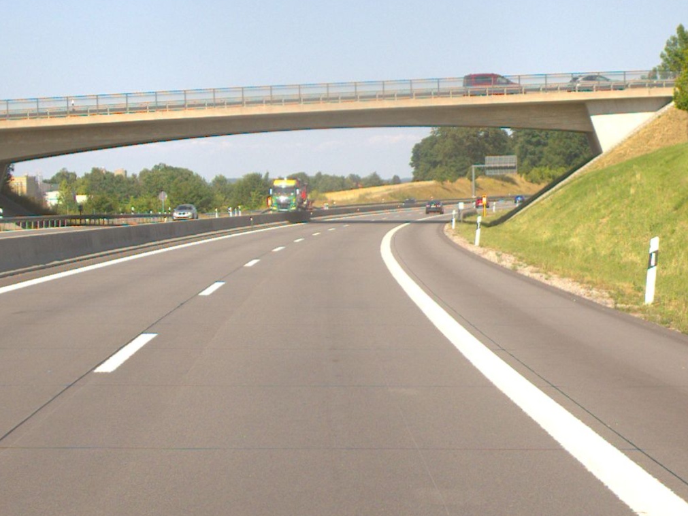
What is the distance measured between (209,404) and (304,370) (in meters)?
3.37

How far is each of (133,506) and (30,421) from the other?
14.9 ft

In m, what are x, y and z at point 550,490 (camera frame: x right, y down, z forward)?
(1.09, 1.22, 12.34)

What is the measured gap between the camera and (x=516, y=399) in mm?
17735

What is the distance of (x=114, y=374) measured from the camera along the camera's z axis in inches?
781

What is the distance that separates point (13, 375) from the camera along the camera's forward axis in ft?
64.5

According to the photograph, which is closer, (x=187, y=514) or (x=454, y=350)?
(x=187, y=514)

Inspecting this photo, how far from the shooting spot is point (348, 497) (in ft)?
39.0

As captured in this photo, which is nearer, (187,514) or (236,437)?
(187,514)

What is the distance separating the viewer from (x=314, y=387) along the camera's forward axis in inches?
749

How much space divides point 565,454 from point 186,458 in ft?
7.47

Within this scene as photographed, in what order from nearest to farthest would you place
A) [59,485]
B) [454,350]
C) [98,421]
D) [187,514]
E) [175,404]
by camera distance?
[187,514] < [59,485] < [98,421] < [175,404] < [454,350]

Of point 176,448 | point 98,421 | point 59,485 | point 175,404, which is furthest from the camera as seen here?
point 175,404

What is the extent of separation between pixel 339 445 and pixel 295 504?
282 cm

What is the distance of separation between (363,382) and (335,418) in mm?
3109

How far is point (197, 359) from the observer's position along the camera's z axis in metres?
22.0

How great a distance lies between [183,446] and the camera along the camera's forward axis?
46.8 ft

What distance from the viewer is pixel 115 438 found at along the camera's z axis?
48.2 feet

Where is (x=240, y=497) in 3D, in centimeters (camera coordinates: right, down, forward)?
(-52, 119, 1174)

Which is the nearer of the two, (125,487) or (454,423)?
(125,487)

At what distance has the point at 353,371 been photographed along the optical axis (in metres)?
20.7

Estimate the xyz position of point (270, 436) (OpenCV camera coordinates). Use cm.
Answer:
(-47, 113, 1492)

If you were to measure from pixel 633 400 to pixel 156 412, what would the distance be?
375 centimetres
